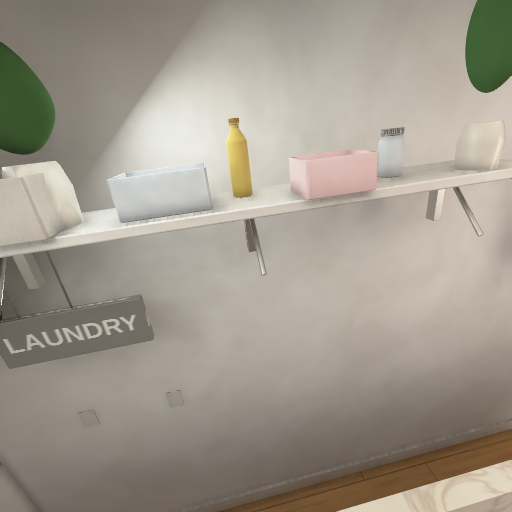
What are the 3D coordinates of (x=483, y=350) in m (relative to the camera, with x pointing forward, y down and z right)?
(1.642, 0.559, 1.346)

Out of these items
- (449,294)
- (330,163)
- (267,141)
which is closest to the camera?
(330,163)

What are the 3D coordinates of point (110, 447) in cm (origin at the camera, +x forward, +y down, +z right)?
(140.5, 97.0, -73.7)

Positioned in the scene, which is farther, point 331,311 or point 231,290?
point 331,311

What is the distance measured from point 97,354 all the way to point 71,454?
0.638 metres

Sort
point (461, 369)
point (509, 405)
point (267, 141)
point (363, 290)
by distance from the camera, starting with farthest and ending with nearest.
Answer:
point (509, 405)
point (461, 369)
point (363, 290)
point (267, 141)

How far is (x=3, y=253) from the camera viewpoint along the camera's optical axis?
1.965 ft

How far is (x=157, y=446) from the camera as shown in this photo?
146.2 centimetres

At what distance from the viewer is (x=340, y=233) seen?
117.8 cm

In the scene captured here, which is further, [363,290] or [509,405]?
[509,405]

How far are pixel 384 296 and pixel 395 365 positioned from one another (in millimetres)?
488

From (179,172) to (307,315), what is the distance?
92.8cm

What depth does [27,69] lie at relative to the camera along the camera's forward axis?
0.540 metres

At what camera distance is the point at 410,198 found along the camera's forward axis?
1.174 meters

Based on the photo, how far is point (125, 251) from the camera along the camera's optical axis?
1.044 m

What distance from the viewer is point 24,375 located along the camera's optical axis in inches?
45.88

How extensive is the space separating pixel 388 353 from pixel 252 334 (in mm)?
783

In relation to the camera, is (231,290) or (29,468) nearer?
(231,290)

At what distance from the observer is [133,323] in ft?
3.143

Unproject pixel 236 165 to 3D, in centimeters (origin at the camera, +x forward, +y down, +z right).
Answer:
(73.5, -24.0, -5.2)

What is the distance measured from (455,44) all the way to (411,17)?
0.200 m

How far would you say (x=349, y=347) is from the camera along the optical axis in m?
1.439

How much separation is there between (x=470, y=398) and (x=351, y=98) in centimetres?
199.8
